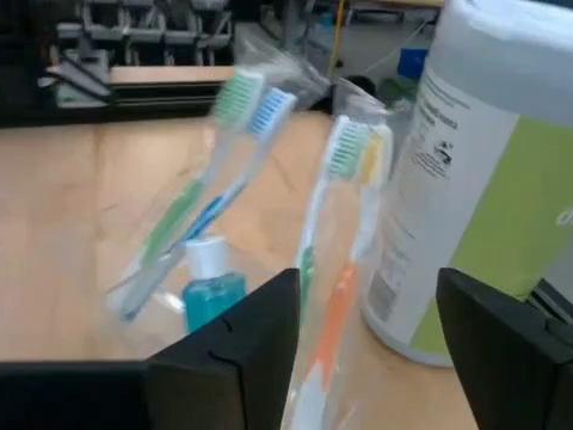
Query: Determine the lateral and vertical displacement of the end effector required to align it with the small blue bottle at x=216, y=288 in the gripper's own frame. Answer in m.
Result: 0.072 metres left, 0.052 metres down
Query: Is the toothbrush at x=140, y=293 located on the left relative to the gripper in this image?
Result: yes
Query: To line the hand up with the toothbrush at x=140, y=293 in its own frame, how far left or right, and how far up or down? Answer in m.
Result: 0.120 metres left, 0.062 metres down
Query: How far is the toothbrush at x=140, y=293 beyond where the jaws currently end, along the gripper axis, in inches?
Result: 3.7 inches
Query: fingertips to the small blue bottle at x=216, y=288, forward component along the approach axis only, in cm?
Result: 8.3 centimetres
